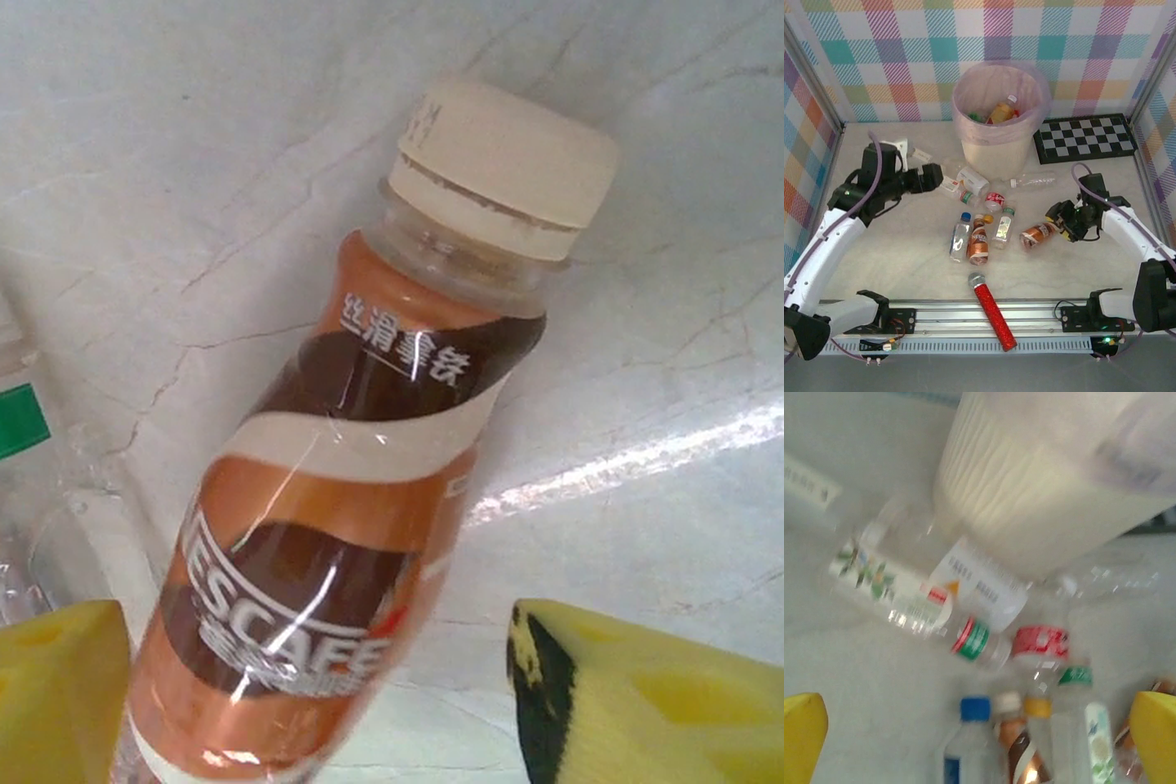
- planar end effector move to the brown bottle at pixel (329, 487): 0.2 cm to the right, 1.2 cm up
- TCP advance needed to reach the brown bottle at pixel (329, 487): 1.9 cm
